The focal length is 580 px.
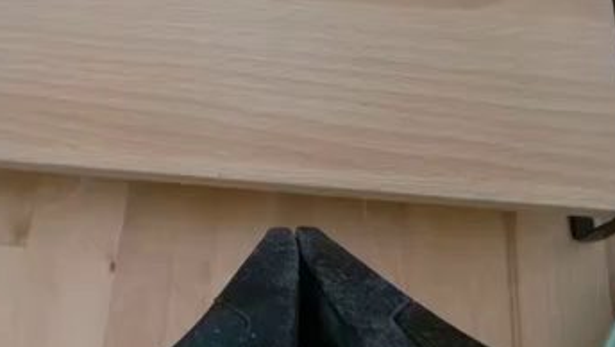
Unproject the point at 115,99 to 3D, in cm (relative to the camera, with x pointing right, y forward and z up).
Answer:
(-8.7, 25.4, 3.4)

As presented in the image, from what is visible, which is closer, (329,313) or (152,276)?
(329,313)

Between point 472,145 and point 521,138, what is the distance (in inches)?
0.84

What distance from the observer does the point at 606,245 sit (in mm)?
294

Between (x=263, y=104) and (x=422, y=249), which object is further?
(x=422, y=249)

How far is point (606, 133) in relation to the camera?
264mm

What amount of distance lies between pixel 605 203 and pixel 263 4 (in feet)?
0.565

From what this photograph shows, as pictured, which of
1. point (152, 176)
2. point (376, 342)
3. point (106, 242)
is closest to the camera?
point (376, 342)

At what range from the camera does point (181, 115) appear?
0.832 feet

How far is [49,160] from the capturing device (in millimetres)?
243

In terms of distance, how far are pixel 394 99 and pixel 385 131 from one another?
16 millimetres

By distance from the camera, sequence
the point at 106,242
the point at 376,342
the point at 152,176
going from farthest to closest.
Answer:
the point at 106,242, the point at 152,176, the point at 376,342

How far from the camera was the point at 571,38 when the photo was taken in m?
0.278

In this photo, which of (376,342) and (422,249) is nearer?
(376,342)

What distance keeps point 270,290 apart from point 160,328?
20.9 cm

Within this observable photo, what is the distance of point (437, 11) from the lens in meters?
0.279

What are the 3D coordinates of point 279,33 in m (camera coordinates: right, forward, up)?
(-0.013, 0.270, 0.066)

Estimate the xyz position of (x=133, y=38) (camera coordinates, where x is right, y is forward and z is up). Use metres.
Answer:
(-0.082, 0.264, 0.064)

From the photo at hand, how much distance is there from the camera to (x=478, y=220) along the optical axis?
0.963 feet

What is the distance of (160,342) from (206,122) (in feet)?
0.341

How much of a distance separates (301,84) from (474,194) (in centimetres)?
8.8

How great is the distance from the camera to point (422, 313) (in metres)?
0.072

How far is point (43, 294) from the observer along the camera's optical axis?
0.875 ft
